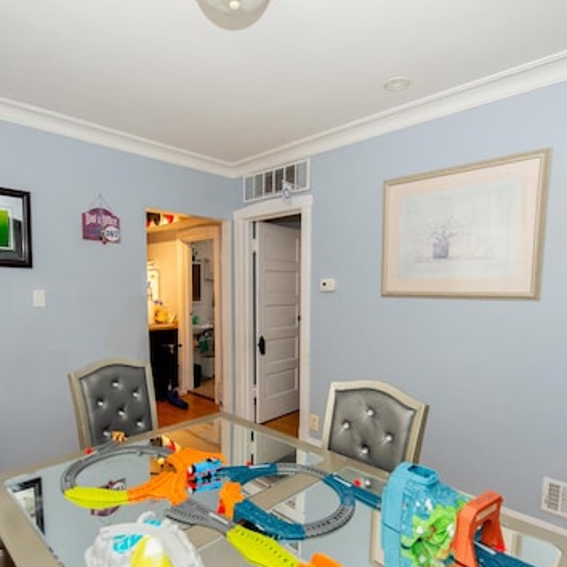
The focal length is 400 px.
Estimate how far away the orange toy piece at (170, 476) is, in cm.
129.2
